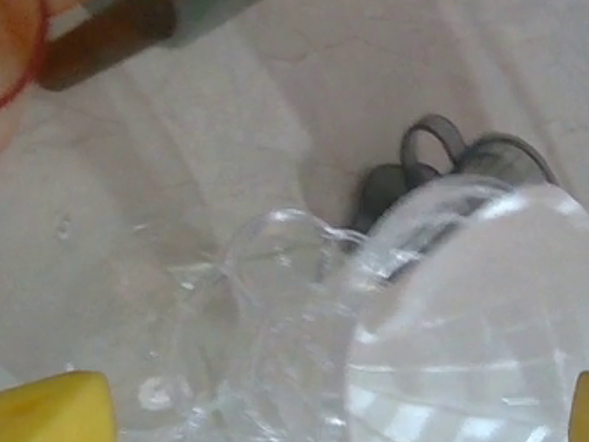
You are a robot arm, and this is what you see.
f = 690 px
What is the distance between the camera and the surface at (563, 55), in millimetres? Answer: It's about 540 mm away.
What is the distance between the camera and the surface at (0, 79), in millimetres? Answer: It's about 284 mm away.
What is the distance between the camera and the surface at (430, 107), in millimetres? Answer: It's about 439 mm away.
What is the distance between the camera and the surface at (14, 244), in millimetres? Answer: It's about 286 mm away.
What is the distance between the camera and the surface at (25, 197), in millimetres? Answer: It's about 289 mm away.
